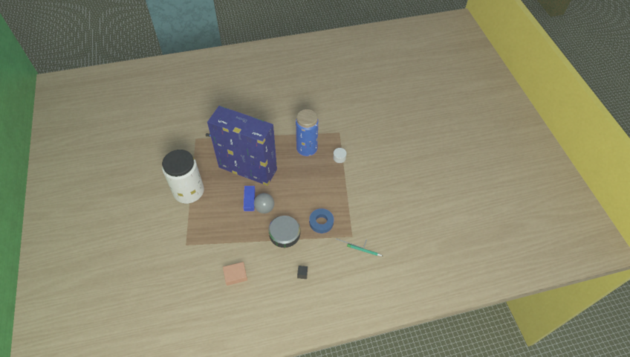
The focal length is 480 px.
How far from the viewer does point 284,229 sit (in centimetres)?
126.6

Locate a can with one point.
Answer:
(284, 231)

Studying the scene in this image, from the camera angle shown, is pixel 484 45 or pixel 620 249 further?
pixel 484 45

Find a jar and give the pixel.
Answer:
[307,132]

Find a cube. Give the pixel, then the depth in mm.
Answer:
(302,272), 1213 mm

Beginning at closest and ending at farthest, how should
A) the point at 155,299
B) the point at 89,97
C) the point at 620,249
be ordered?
the point at 155,299, the point at 620,249, the point at 89,97

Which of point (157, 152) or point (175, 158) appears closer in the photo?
point (175, 158)

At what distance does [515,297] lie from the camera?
121.8cm

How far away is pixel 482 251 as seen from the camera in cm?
128.2

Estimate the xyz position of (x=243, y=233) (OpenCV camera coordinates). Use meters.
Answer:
(-0.195, 0.150, 1.296)

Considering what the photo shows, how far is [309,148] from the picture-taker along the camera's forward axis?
140.8 centimetres

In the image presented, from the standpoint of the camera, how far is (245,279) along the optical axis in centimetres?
121.4

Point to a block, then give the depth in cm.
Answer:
(249, 198), 133.7 cm

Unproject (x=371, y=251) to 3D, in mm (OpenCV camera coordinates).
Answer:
(151, 194, 1267)

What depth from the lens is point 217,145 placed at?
131.7cm

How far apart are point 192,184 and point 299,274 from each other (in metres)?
0.38

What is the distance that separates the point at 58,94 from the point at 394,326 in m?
1.28

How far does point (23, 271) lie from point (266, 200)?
2.122 feet

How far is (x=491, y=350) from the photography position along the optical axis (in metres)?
1.91

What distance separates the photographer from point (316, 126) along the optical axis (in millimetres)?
1345

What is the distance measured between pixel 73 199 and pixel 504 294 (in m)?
1.19
